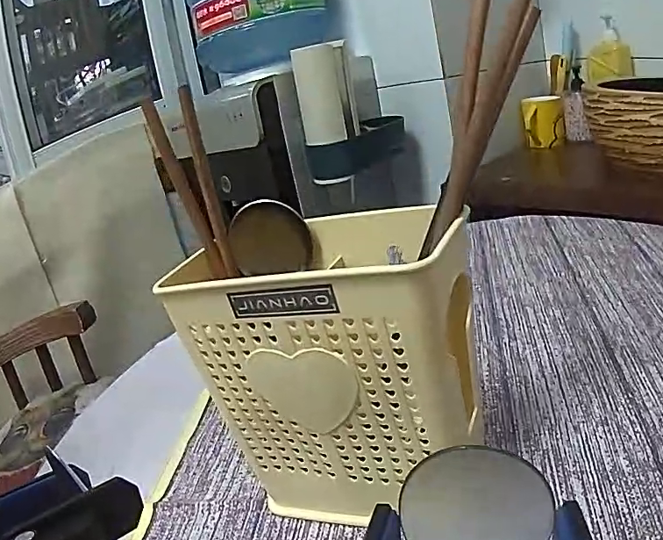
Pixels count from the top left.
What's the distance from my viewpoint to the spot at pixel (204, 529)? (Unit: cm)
roughly 30.7 cm
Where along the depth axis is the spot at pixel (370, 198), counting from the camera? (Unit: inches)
roughly 39.8 in
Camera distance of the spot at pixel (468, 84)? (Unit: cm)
roughly 22.0 cm
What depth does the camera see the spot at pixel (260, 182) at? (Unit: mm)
roughly 929 mm
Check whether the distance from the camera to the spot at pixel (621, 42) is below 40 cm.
no
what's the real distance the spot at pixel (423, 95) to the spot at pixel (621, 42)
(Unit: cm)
roughly 45.3 cm
